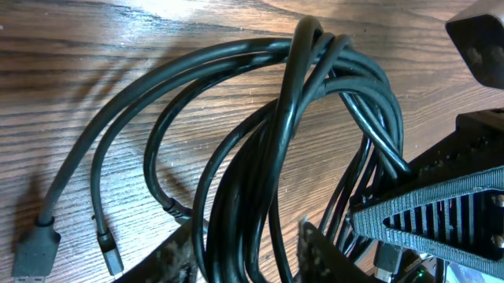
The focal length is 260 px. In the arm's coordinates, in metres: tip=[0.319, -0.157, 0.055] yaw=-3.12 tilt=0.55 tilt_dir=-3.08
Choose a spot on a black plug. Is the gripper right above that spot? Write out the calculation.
Black plug: at (37, 246)
Spot straight below the gripper: (250, 232)
Offset right in the picture ≈ -0.077 m
Offset up in the picture ≈ -0.023 m
Picture right, in the arm's axes = (cos(yaw), sin(yaw)) = (cos(-3.12), sin(-3.12)) = (-1.000, -0.022)
Picture up, in the arm's axes = (-sin(yaw), cos(yaw)) = (0.022, -1.000)
Move = offset right × picture right + offset up × picture up = -0.077 × (-1.000, -0.022) + (-0.023) × (0.022, -1.000) = (0.076, 0.025) m
New position = tip + move = (0.319, -0.157) + (0.076, 0.025) = (0.395, -0.132) m
Length of the move = √(0.076² + 0.025²) = 0.080 m
Lined up (within 0.02 m)? 0.080 ≥ 0.02, so no
